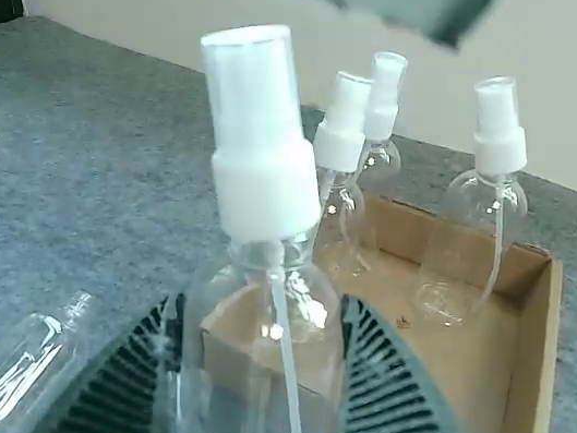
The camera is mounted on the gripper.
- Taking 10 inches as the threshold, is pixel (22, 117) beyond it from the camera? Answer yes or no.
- Yes
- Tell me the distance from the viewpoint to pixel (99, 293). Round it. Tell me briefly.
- Approximately 11 inches.
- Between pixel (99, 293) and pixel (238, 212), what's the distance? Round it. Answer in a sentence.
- They're about 9 inches apart.
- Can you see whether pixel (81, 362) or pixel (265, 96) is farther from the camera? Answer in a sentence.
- Pixel (81, 362) is further.
